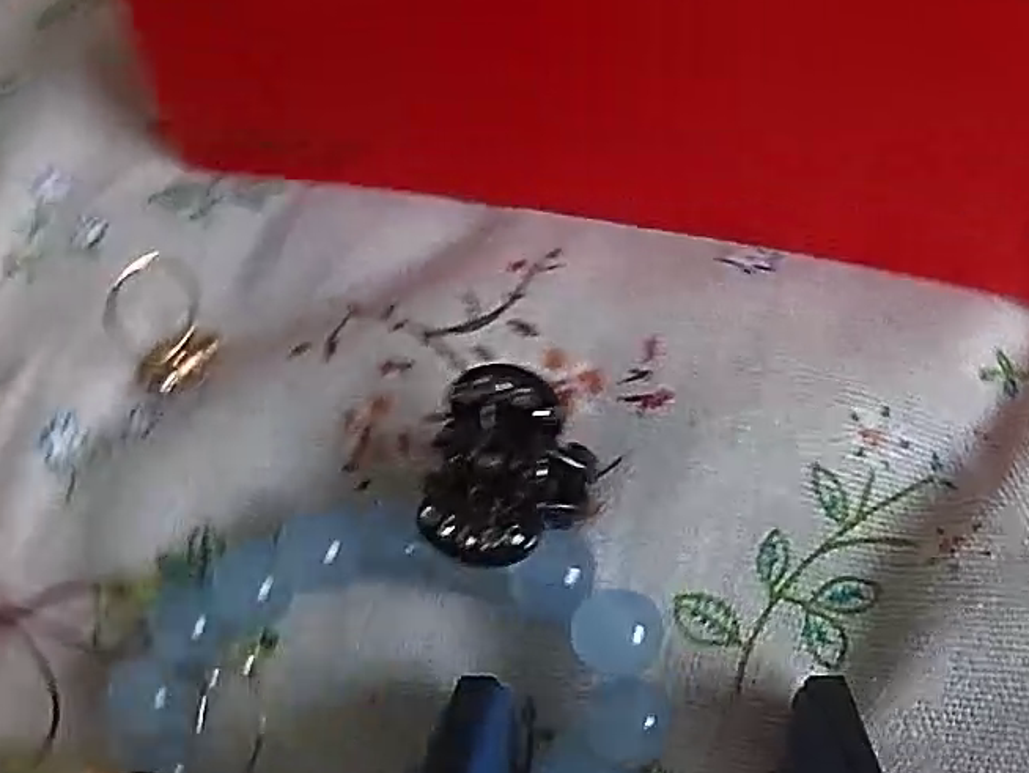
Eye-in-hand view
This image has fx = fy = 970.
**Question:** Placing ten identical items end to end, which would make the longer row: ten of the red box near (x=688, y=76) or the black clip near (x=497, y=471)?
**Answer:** The red box

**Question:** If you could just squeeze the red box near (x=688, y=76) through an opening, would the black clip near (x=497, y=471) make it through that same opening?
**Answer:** Yes

